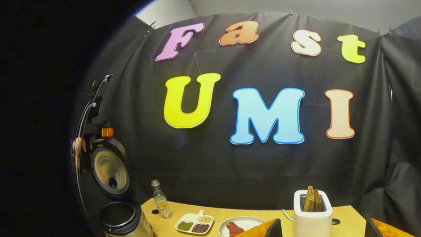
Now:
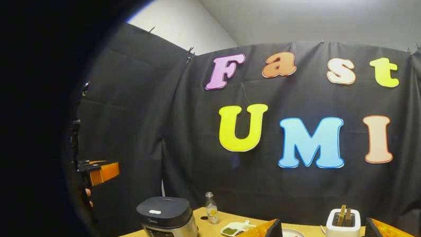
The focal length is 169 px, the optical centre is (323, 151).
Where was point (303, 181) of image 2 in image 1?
[258, 159]
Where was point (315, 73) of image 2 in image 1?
[278, 43]
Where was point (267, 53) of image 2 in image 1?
[229, 21]
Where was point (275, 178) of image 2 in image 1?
[226, 157]
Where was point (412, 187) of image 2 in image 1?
[374, 165]
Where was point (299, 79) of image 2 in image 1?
[259, 48]
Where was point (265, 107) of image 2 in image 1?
[217, 76]
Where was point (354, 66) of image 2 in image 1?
[321, 39]
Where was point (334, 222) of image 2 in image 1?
[303, 207]
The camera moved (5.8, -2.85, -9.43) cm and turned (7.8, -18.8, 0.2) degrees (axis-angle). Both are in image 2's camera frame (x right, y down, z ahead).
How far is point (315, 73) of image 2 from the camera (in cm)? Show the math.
Same point in image 1: (278, 43)
Lens distortion: too large to triangulate
Estimated depth ~ 94.7 cm
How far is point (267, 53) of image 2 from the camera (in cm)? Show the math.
Same point in image 1: (229, 21)
Lens distortion: too large to triangulate
Estimated depth ~ 92.7 cm
